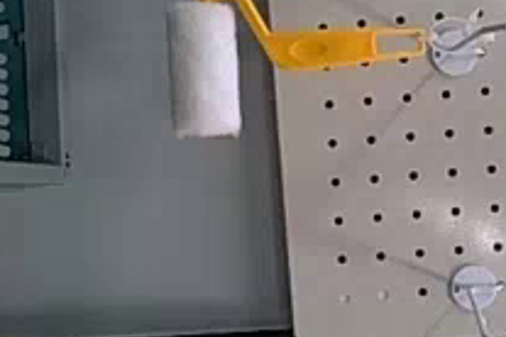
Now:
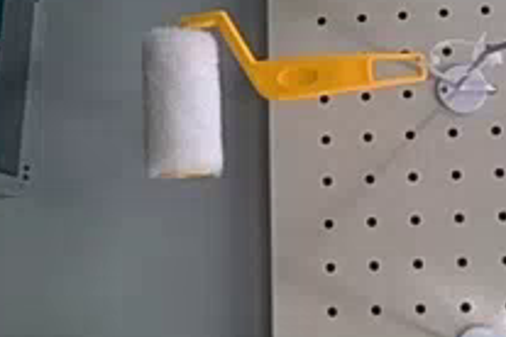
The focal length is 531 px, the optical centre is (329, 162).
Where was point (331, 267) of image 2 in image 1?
[339, 220]
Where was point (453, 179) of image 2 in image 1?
[447, 137]
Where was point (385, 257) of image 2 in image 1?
[387, 210]
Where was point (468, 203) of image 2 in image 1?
[460, 159]
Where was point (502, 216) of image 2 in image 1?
[490, 169]
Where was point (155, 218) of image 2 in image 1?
[171, 181]
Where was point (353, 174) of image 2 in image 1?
[356, 136]
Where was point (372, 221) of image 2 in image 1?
[375, 177]
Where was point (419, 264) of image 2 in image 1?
[417, 215]
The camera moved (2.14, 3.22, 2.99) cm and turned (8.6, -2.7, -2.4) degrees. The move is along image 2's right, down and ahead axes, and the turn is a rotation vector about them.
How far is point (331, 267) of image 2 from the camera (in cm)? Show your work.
Same point in image 1: (339, 220)
Lens distortion: small
Corrected for the turn = (339, 220) rotated by (-8.6, 2.7, 2.4) degrees = (361, 304)
Parallax in y = 304 - 267 = 37 px
Pixels from centre = 304 - 162 = 142 px
Depth = (focal length · move down - pixels from centre · move ahead) / parallax = (531 · 3.22 - 142 · 2.99) / 37 = (1709.82 - 424.58) / 37 = 1285.24 / 37 = 34.7 cm
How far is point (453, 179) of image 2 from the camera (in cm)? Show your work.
Same point in image 1: (447, 137)
Lens distortion: small
Corrected for the turn = (447, 137) rotated by (-8.6, 2.7, 2.4) degrees = (474, 223)
Parallax in y = 223 - 179 = 44 px
Pixels from centre = 223 - 162 = 61 px
Depth = (focal length · move down - pixels from centre · move ahead) / parallax = (531 · 3.22 - 61 · 2.99) / 44 = (1709.82 - 182.39) / 44 = 1527.43 / 44 = 34.7 cm
